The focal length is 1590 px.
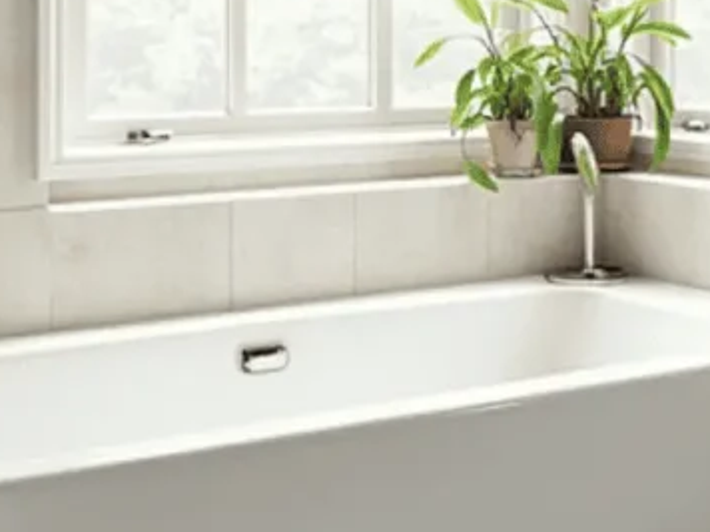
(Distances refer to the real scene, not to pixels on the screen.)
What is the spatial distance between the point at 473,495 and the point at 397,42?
152 cm

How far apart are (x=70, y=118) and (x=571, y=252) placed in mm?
1225

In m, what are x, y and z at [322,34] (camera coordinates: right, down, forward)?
(-0.07, -0.52, 3.60)

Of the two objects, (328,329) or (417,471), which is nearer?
(417,471)

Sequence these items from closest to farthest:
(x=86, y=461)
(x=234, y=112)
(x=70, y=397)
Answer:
(x=86, y=461), (x=70, y=397), (x=234, y=112)

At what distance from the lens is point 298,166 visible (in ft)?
11.4

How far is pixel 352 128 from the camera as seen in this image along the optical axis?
3637 millimetres

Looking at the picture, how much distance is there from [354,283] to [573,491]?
96 centimetres

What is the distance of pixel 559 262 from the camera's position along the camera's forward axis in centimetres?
374

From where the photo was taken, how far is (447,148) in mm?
3685

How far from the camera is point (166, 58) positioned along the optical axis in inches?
133

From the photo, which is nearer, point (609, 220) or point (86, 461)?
point (86, 461)

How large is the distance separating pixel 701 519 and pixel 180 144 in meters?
1.36

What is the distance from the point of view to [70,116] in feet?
10.6

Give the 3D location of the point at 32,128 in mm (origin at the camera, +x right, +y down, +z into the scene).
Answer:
(-595, -253, 3010)

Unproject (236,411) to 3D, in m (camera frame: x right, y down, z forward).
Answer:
(-0.23, 0.28, 3.10)

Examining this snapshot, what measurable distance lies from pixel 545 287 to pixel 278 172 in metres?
0.64

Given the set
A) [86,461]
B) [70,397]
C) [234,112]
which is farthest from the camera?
[234,112]

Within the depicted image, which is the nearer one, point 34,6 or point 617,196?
point 34,6

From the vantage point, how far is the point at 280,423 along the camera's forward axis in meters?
2.34

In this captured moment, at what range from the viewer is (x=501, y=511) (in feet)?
8.21

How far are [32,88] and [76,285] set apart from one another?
378 mm

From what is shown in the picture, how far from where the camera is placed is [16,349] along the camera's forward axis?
9.45 feet
